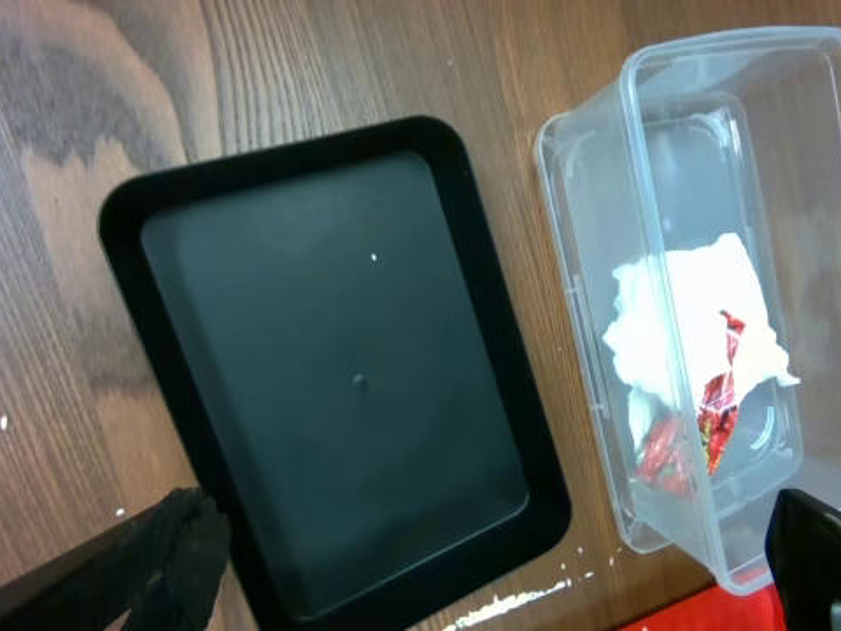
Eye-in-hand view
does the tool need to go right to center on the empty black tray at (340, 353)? Nope
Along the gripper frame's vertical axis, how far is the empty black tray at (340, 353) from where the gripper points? Down 9.5 cm
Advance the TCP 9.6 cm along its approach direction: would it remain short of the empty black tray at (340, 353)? Yep
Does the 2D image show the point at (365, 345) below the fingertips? Nope
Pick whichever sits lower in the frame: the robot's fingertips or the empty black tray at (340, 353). The robot's fingertips
